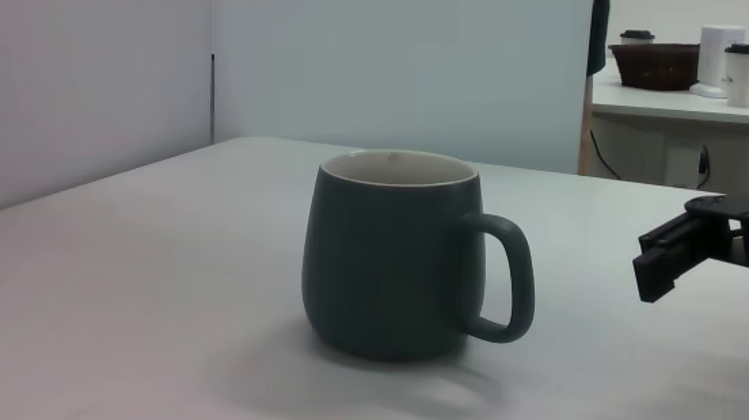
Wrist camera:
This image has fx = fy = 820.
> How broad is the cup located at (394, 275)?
4.5 inches
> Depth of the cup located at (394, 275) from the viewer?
15.3 inches
